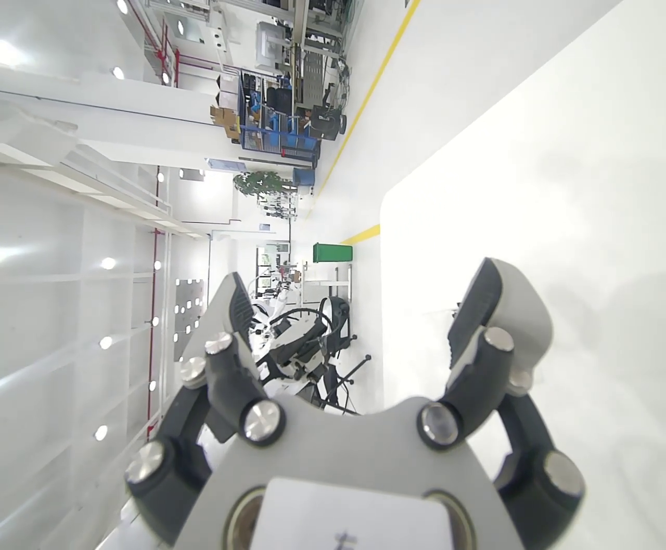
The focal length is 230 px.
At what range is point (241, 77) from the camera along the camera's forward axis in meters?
4.36

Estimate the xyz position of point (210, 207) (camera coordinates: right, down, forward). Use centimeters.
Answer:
(-405.7, -143.4, 660.3)

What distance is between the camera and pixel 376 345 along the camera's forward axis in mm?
2201

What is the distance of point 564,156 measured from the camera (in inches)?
8.23

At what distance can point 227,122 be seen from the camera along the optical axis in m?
4.43

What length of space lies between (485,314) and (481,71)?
1570mm

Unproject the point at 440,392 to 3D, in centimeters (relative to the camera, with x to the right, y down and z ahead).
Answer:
(13.4, 20.8, 35.5)

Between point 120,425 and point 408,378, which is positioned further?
point 120,425

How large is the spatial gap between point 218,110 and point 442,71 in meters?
4.55

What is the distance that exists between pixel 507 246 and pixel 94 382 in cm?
670.2

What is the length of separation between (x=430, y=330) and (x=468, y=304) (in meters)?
0.32

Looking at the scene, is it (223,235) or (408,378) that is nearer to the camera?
(408,378)

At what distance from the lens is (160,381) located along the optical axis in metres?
5.81

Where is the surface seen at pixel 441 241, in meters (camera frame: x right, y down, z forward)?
(0.139, -0.025, 0.364)

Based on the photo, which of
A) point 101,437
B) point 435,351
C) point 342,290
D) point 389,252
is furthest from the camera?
point 101,437

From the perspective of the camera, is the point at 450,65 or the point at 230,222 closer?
the point at 450,65

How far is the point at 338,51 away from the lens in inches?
133.58

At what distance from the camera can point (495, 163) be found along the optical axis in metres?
0.28

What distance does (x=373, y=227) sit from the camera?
2335mm

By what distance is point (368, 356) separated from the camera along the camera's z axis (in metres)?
2.38

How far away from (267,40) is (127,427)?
7.71 metres

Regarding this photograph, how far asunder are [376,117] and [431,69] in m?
0.86

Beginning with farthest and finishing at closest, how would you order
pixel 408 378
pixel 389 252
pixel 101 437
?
pixel 101 437 > pixel 389 252 > pixel 408 378
